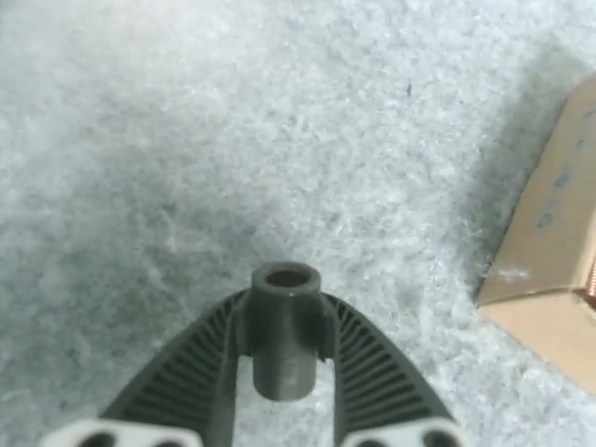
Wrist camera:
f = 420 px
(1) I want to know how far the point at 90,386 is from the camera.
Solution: ~13 cm
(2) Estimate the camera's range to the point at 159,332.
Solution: ~14 cm
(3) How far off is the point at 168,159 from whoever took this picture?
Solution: ~16 cm
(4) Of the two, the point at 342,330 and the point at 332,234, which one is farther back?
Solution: the point at 332,234
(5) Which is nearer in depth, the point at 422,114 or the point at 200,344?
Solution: the point at 200,344
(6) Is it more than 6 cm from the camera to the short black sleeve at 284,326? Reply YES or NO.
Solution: YES
